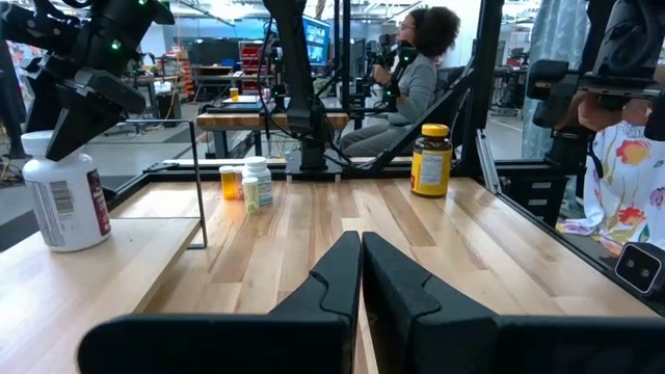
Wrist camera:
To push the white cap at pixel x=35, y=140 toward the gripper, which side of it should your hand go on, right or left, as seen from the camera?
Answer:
Left
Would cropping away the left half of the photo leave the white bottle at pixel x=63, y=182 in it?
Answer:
No
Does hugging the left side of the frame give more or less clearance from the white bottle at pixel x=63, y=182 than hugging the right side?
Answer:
Less
